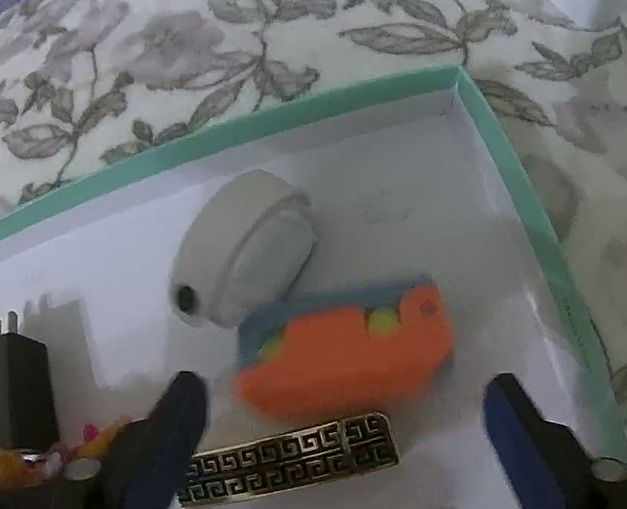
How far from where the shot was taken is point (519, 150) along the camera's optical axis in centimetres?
18.2

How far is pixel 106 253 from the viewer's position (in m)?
0.193

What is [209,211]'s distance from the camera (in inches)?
5.53

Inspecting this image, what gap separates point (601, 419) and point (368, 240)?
11.0 centimetres

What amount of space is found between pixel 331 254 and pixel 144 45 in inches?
7.10

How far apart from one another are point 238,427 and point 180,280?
61mm

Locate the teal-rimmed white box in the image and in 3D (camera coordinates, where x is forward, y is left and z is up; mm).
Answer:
(519, 171), at (149, -73, 30)

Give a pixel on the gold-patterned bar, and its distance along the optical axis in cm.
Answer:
(289, 459), 13.8 cm

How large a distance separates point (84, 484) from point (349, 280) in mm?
122

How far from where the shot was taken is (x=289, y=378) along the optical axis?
5.69 inches

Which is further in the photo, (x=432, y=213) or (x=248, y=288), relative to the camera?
(x=432, y=213)

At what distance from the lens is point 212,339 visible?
6.79 inches

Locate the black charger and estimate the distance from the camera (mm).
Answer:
(8,393), 150 mm

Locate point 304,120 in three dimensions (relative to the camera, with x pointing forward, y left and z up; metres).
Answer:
(0.179, 0.004, 0.054)

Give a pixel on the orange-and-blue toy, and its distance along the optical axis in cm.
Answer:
(345, 352), 14.4 cm

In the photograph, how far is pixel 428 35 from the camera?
0.697 feet

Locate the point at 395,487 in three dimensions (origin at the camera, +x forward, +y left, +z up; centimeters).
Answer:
(14.4, -2.8, -8.2)

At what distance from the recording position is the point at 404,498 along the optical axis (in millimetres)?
142

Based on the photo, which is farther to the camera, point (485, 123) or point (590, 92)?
point (590, 92)

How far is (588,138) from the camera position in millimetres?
179

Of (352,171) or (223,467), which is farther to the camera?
(352,171)
